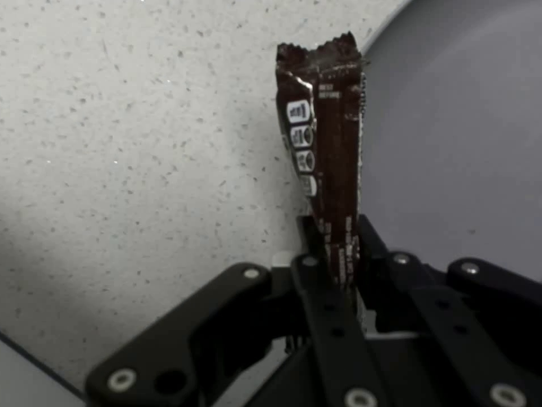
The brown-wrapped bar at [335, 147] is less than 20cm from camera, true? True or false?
true
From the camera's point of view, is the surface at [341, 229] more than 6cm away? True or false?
true
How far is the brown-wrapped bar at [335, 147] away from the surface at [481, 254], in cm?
approx. 16.3cm
